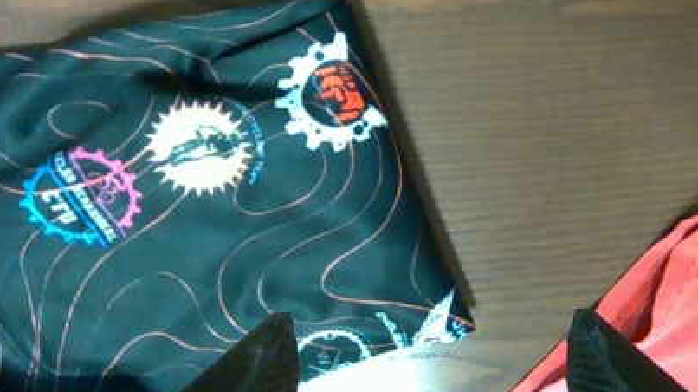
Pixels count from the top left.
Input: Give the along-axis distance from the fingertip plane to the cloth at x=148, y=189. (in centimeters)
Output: It's 14.3 cm.
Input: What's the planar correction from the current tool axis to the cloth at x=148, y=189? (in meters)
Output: It's 0.124 m left and 0.046 m down.
